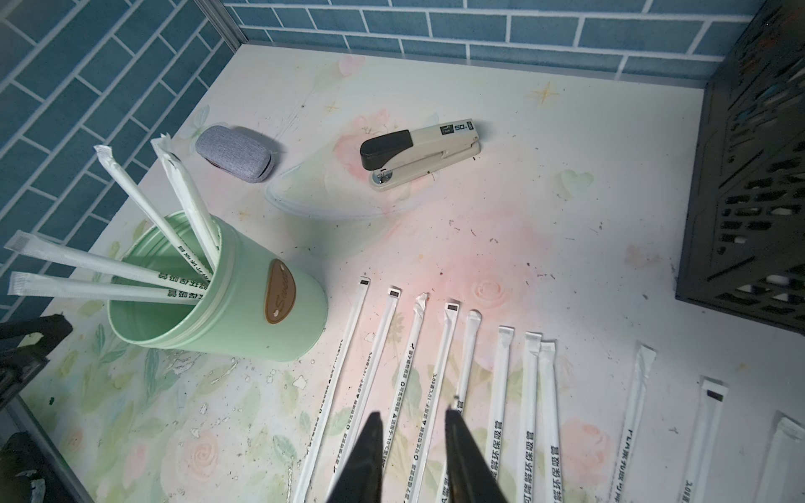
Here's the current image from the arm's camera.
**Determine whether the brown oval label @ column 281, row 292 is positioned to the right of the gripper in the frame.**
No

**Determine whether the mint-green storage container @ column 258, row 315 is positioned to the right of the gripper in the frame.**
No

**In the wrist-mounted camera's picture, how far above or below the tool's aim does the stapler @ column 401, row 156 appear? [inches]**
Up by 1.6 inches

